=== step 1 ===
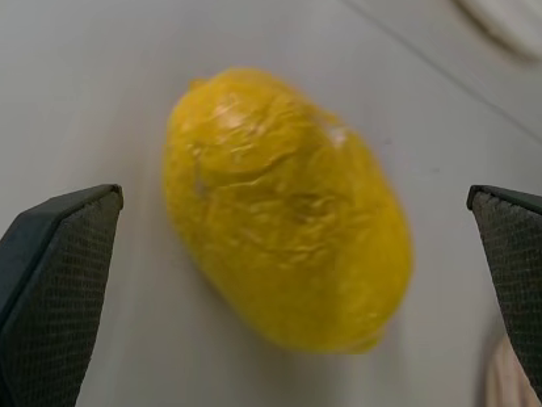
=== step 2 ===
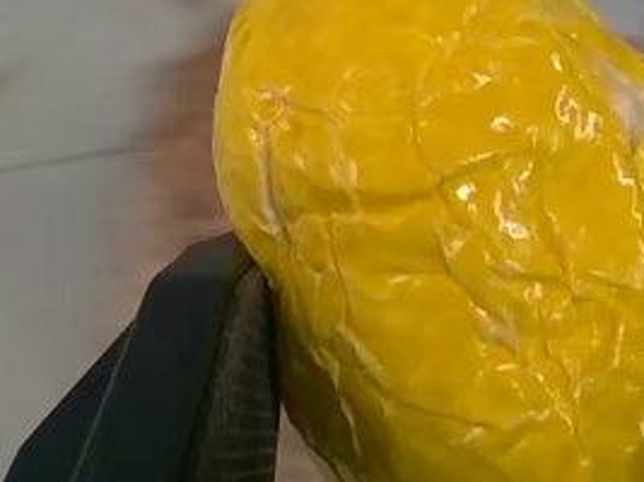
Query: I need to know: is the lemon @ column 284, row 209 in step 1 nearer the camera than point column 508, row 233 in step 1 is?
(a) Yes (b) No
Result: b
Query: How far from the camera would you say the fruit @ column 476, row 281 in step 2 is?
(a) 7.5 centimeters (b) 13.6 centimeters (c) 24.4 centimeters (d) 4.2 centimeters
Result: a
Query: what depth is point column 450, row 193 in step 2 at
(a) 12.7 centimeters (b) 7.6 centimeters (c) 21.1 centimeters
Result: b
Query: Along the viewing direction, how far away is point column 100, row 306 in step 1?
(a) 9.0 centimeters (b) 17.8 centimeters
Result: a
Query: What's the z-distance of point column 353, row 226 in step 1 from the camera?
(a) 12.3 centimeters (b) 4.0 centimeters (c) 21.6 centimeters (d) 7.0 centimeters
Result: a
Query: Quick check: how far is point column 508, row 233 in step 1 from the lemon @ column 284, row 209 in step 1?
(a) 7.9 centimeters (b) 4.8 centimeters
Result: b
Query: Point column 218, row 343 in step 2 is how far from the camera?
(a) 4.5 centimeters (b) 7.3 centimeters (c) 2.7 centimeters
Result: b
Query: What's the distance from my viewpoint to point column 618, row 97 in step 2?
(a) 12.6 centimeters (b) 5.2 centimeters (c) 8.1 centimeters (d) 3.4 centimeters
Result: c
